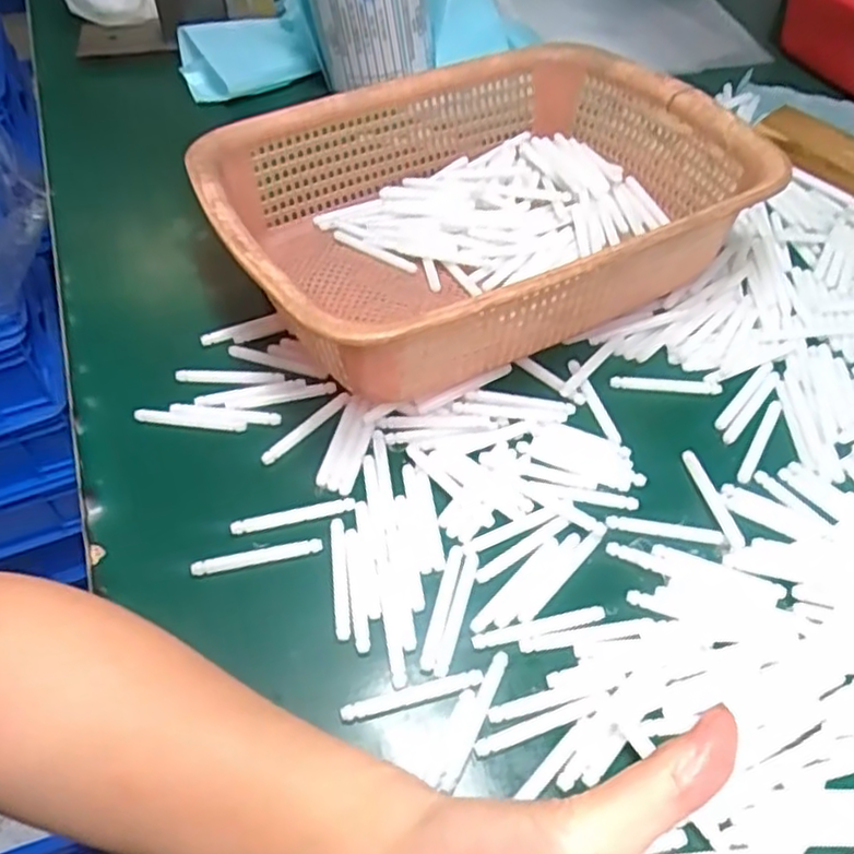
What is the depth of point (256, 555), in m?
0.341
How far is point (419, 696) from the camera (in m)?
0.303
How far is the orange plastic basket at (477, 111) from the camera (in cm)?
44.1
